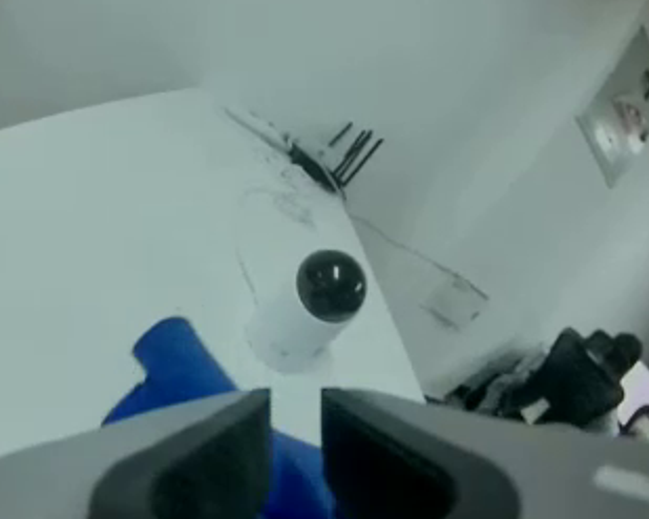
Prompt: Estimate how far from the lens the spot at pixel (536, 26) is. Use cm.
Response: 92.6 cm

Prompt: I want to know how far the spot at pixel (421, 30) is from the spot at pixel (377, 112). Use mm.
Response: 323 mm

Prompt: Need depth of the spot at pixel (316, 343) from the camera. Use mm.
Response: 260 mm

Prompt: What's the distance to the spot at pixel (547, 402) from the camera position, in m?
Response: 1.416 m

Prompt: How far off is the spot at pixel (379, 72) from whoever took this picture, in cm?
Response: 97.3 cm

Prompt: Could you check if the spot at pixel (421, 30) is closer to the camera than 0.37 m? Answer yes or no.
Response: No

